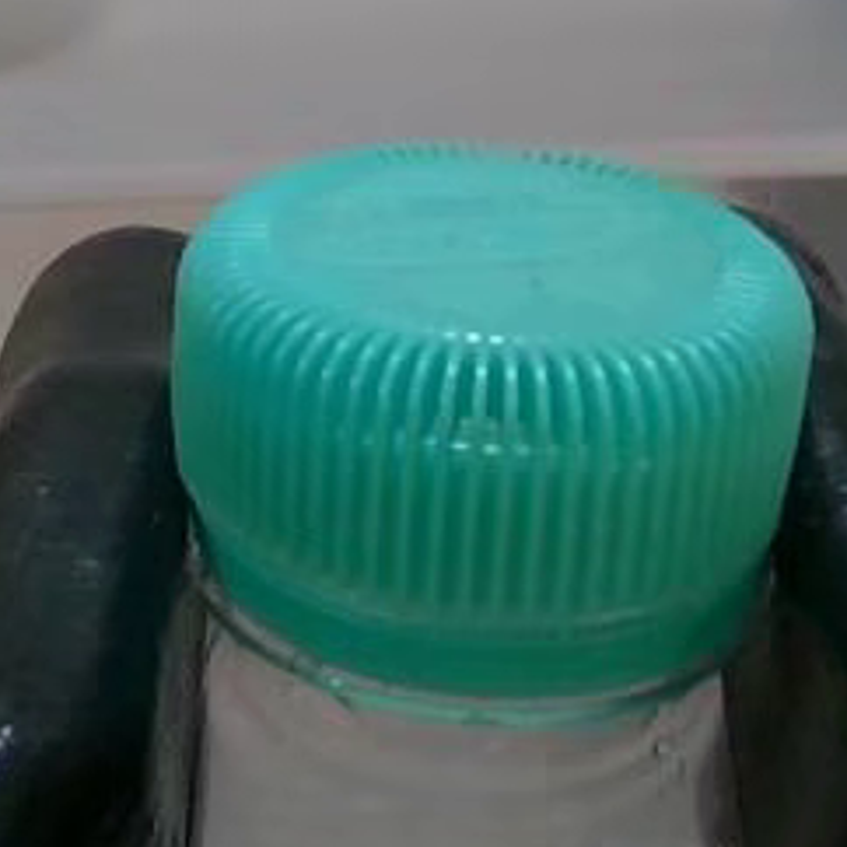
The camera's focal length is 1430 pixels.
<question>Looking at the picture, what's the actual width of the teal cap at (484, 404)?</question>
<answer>1 inch.</answer>
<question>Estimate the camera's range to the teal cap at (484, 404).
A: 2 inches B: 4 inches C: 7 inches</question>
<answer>A: 2 inches</answer>
